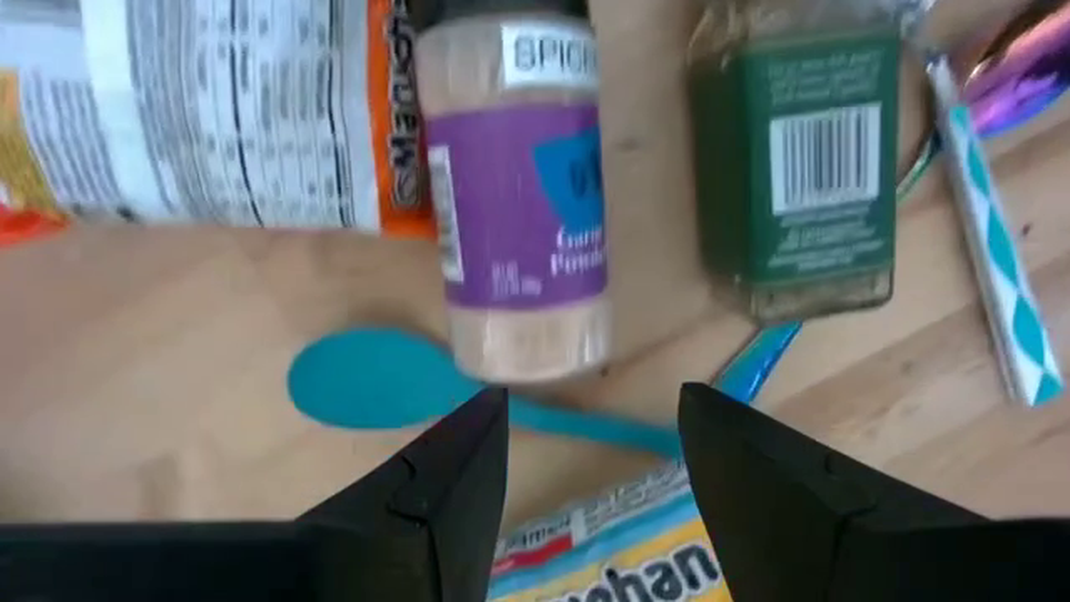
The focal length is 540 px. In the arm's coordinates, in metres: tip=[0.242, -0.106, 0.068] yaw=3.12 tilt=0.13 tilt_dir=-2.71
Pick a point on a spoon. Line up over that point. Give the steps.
Spoon: at (373, 378)
Where the gripper would land: (560, 335)
Error right in the picture ≈ -0.057 m
Error up in the picture ≈ -0.026 m
Picture right, in the arm's axes = (cos(yaw), sin(yaw)) = (cos(3.12), sin(3.12)) = (-1.000, 0.022)
Picture up, in the arm's axes = (-sin(yaw), cos(yaw)) = (-0.022, -1.000)
Move = error right × picture right + error up × picture up = -0.057 × (-1.000, 0.022) + (-0.026) × (-0.022, -1.000) = (0.058, 0.025) m
New position = tip + move = (0.242, -0.106) + (0.058, 0.025) = (0.300, -0.081) m
Length of the move = √(0.058² + 0.025²) = 0.063 m
Already lined up (within 0.02 m)? 0.063 ≥ 0.02, so no
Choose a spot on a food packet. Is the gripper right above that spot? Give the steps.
Food packet: at (206, 111)
Where the gripper would land: (560, 335)
Error right in the picture ≈ -0.085 m
Error up in the picture ≈ 0.058 m
Picture right, in the arm's axes = (cos(yaw), sin(yaw)) = (cos(3.12), sin(3.12)) = (-1.000, 0.022)
Picture up, in the arm's axes = (-sin(yaw), cos(yaw)) = (-0.022, -1.000)
Move = error right × picture right + error up × picture up = -0.085 × (-1.000, 0.022) + 0.058 × (-0.022, -1.000) = (0.084, -0.060) m
New position = tip + move = (0.242, -0.106) + (0.084, -0.060) = (0.326, -0.166) m
Length of the move = √(0.084² + (-0.060)²) = 0.103 m
Lined up (within 0.02 m)? 0.103 ≥ 0.02, so no
